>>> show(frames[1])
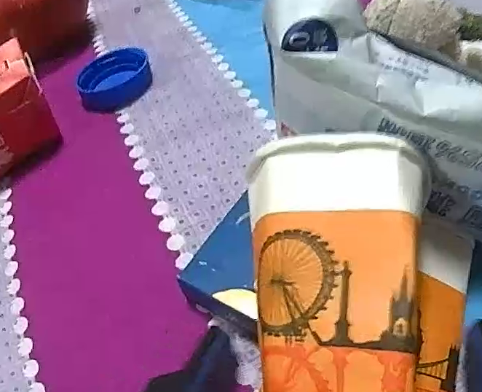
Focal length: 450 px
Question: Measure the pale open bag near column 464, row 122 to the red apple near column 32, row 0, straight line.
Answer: Straight line: 9.7 in.

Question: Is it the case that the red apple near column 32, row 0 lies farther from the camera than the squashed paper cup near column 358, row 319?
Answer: yes

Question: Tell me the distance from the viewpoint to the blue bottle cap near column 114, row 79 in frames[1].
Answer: That's 9.0 in.

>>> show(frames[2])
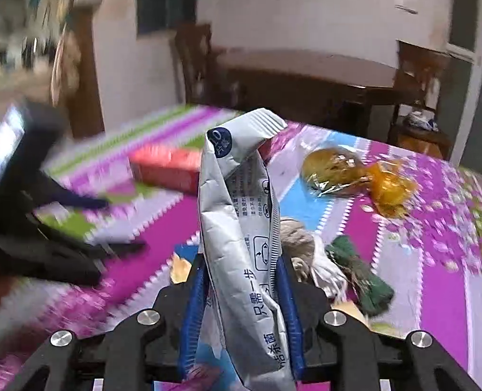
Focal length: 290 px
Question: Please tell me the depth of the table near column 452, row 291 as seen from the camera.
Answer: Approximately 9.7 in.

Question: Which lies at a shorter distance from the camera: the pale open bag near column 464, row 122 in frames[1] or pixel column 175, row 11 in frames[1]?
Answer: The pale open bag near column 464, row 122 in frames[1] is the nearer one.

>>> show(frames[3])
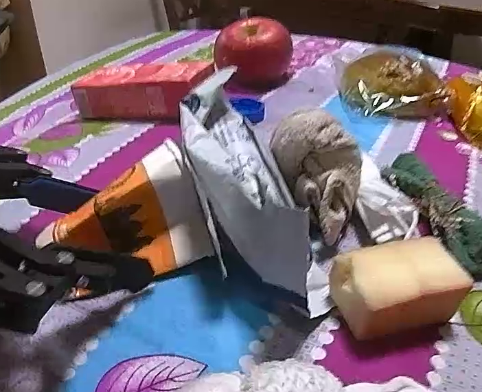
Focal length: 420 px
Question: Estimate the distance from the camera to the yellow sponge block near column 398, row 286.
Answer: 6.1 in or so.

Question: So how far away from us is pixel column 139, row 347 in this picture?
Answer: About 6.8 in from the camera.

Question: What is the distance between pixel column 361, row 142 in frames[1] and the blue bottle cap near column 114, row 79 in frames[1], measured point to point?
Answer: roughly 6.6 in

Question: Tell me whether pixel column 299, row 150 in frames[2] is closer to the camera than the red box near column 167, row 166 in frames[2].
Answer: no

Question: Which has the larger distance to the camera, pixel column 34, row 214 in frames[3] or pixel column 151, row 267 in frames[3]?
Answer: The farther one is pixel column 34, row 214 in frames[3].

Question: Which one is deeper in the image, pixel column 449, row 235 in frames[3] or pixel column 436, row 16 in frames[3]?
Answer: It would be pixel column 436, row 16 in frames[3].

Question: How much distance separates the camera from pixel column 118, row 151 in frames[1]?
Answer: 7.6 in or so.

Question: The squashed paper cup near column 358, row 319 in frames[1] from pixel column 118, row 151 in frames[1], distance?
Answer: Roughly 5.5 in.

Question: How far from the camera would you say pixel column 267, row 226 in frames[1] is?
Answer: Around 4.2 in.

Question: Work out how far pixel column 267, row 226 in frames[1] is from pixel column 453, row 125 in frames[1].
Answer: My estimate is 2.0 in.

